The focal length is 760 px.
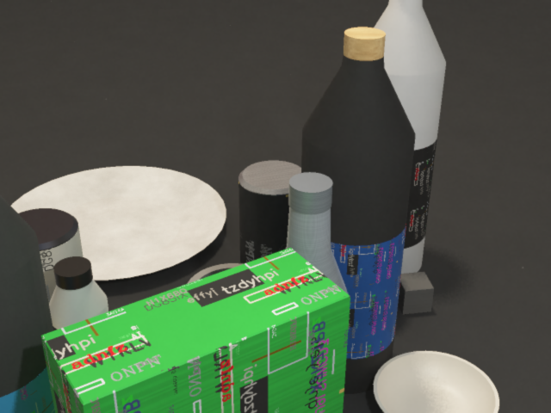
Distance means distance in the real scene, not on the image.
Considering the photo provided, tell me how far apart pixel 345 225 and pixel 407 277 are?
0.213 metres

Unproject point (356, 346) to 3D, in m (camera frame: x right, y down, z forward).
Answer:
(0.069, 0.118, 0.645)

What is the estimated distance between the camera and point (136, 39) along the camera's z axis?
155.6cm

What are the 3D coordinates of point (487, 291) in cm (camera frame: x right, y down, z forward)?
(22.5, 9.0, 80.6)

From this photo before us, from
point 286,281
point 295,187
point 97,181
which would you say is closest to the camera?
point 286,281

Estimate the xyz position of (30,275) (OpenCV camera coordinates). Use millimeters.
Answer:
(-141, 40, 440)

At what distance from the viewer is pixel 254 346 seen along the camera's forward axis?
16.97 inches

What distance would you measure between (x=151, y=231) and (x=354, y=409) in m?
0.357

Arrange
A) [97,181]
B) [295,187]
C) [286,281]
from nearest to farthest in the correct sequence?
[286,281]
[295,187]
[97,181]

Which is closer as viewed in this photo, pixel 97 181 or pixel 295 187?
pixel 295 187

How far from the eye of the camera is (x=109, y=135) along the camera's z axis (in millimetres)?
1145

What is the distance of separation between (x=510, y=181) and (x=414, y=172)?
319 mm

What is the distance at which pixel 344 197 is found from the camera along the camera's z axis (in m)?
0.575

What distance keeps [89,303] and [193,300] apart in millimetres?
204

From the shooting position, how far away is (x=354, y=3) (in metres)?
1.814

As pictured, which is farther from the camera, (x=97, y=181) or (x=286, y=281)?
(x=97, y=181)

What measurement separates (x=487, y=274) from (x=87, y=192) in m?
0.500

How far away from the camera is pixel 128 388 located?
39.2 cm

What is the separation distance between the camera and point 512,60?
145.8cm

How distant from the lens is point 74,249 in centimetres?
70.3

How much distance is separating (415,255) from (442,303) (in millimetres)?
61

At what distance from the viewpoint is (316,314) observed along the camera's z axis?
17.69 inches
